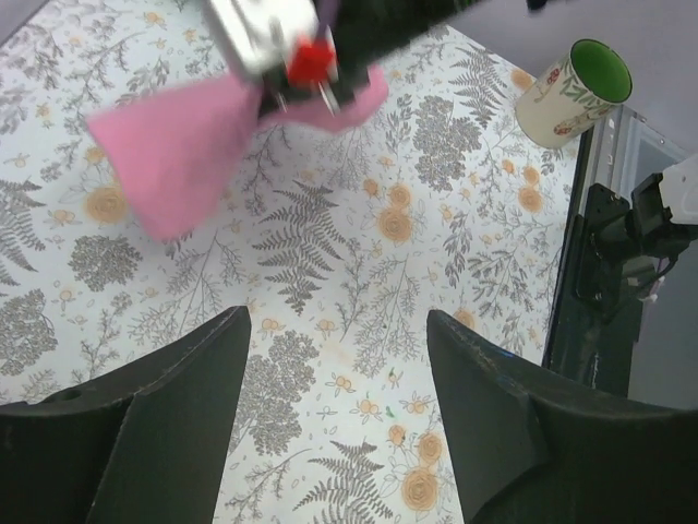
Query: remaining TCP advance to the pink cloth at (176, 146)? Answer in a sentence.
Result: The approach depth from the fingertips to the pink cloth at (176, 146) is about 17.6cm.
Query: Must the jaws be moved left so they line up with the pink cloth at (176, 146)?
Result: yep
